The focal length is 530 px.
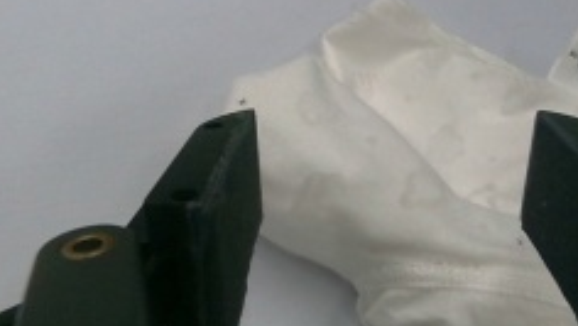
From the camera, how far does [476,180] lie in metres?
0.190

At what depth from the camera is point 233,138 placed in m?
0.103

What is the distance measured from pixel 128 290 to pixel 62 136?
0.162 metres

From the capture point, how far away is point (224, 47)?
242mm

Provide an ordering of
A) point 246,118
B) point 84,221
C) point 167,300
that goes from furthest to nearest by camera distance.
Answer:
point 84,221
point 246,118
point 167,300

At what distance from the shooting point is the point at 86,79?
232mm

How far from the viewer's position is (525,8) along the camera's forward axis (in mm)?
256

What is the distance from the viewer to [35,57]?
0.782 feet

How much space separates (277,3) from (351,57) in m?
0.061

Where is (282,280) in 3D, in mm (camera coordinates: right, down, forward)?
(-2, 41, 183)

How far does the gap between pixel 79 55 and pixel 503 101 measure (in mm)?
176

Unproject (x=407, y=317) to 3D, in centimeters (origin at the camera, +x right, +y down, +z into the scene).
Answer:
(3.6, 4.6, 15.4)

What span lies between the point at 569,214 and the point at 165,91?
0.572ft

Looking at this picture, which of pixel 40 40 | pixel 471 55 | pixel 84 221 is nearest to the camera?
pixel 84 221

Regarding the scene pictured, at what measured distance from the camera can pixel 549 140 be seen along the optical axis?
0.099 meters

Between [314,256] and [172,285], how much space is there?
9.9cm

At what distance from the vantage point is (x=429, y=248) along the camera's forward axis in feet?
0.512

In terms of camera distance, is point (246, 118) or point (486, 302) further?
point (486, 302)

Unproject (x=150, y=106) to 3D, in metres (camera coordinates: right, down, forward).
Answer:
(-0.054, -0.022, 0.224)

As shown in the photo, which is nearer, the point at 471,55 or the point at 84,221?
the point at 84,221

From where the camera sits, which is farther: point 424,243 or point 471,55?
point 471,55

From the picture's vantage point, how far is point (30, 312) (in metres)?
0.068
